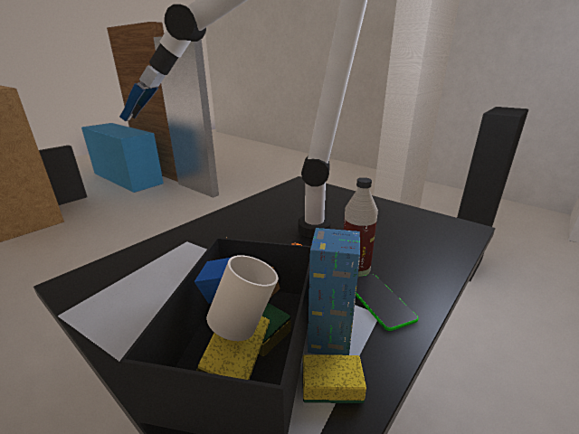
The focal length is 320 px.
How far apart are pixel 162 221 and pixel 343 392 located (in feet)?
7.78

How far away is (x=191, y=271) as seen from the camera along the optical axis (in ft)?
1.78

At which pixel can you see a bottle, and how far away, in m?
(363, 221), 0.663 m

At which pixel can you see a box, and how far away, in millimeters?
(332, 290), 470 millimeters

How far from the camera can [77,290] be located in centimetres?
68.8

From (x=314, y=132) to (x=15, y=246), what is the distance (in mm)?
2456

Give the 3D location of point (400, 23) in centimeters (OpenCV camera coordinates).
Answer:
(63.3, -110.8, 183.0)

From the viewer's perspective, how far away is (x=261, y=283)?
0.48m

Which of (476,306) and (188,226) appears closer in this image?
(188,226)

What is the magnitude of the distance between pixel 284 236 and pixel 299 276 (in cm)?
25.7

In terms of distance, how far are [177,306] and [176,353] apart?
3.03 inches

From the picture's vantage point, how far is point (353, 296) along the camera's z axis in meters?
0.47

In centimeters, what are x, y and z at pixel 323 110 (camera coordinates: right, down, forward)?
(7.9, -24.8, 74.6)

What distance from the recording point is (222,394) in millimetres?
374

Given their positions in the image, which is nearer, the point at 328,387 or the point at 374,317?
the point at 328,387

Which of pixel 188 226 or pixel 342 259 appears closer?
pixel 342 259

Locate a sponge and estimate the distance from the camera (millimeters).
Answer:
[333, 379], 456 millimeters

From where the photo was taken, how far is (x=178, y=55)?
0.77 meters

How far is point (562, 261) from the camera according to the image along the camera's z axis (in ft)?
6.58

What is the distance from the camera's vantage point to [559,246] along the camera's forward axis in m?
2.17

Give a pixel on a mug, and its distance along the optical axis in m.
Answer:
(242, 297), 0.415 m
